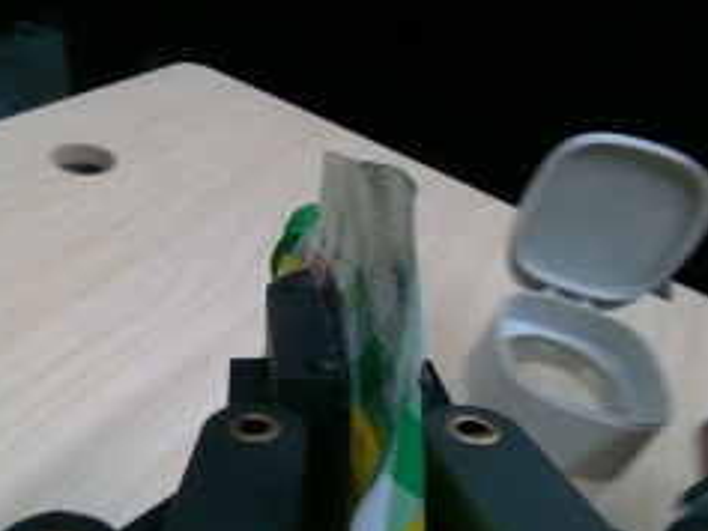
So how far away from us is the surface at (643, 469) in this picture?
Close to 40.1 cm.

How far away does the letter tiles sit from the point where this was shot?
The camera can't see the letter tiles from here.

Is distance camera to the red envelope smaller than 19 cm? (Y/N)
I don't see a red envelope.

What distance is the tub from the camera at?
33.1 cm or so.

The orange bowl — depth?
I can't find the orange bowl in this picture.

